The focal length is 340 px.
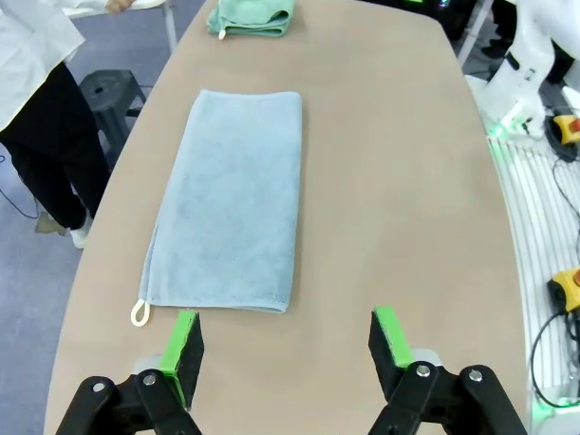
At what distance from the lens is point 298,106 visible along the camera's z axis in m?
0.528

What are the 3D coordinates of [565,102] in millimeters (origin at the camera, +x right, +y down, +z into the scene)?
(902, -386, 821)

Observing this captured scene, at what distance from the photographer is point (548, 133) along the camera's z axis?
2.525 ft

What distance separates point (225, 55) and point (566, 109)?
1014 millimetres

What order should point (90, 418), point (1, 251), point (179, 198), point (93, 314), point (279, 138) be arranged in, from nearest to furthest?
point (90, 418) → point (93, 314) → point (179, 198) → point (279, 138) → point (1, 251)

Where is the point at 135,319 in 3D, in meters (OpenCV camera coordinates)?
(-0.177, 0.116, 0.355)

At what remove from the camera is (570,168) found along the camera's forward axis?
742mm

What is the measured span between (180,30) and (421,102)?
213.7cm

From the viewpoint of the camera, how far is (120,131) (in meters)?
1.258

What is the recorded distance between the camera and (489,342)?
368 millimetres

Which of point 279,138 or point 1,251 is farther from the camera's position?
point 1,251

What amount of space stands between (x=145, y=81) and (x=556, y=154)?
205.1 centimetres

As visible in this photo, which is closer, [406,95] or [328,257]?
[328,257]

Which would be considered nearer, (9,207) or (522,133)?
(522,133)

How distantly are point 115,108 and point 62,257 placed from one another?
27.29 inches

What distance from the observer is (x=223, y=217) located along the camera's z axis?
0.425m

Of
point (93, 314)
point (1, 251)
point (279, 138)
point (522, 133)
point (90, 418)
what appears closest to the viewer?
point (90, 418)

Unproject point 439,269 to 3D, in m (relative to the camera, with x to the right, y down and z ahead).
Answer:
(0.194, 0.066, 0.414)

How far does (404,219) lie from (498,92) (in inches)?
22.16

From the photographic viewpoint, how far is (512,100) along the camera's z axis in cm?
69.2

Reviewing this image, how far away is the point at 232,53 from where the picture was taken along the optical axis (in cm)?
59.9

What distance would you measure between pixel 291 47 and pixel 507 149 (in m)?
0.574

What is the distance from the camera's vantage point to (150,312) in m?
0.363
